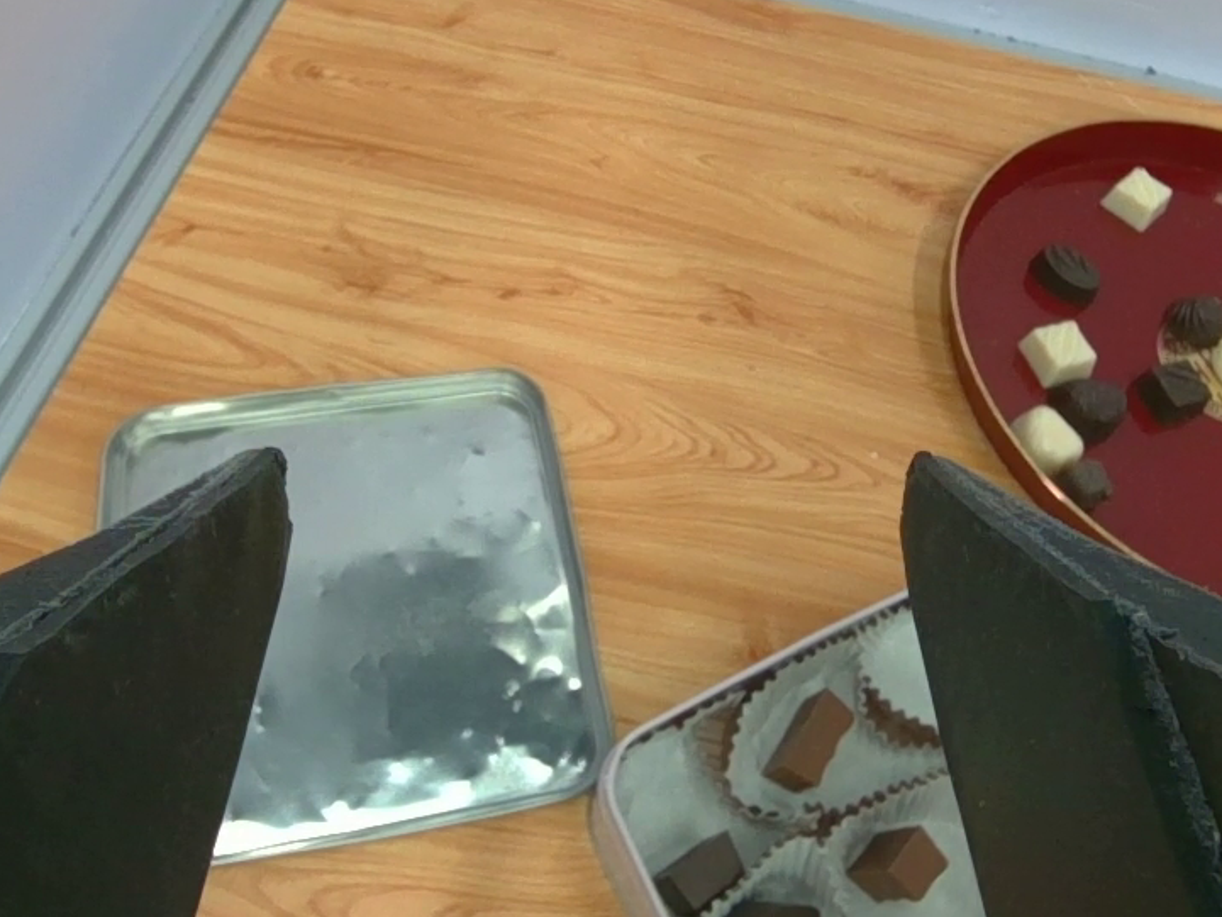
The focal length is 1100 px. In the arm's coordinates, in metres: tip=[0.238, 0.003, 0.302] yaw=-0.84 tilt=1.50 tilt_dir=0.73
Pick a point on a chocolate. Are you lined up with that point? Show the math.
Chocolate: at (822, 721)
Going straight down, the gripper lands at: (511, 889)
Offset right in the image: about 0.110 m
Offset up in the image: about 0.056 m
Image right, in the arm's axes = (cos(yaw), sin(yaw)) = (cos(-0.84), sin(-0.84)) = (0.667, -0.745)
Image up, in the arm's axes = (-sin(yaw), cos(yaw)) = (0.745, 0.667)
Move = offset right * image right + offset up * image up = 0.110 * (0.667, -0.745) + 0.056 * (0.745, 0.667) = (0.115, -0.045) m
Goal = tip + move = (0.238, 0.003) + (0.115, -0.045) = (0.353, -0.042) m
Length of the move = sqrt(0.115^2 + (-0.045)^2) = 0.123 m
Lined up (within 0.02 m)? 0.123 >= 0.02, so no
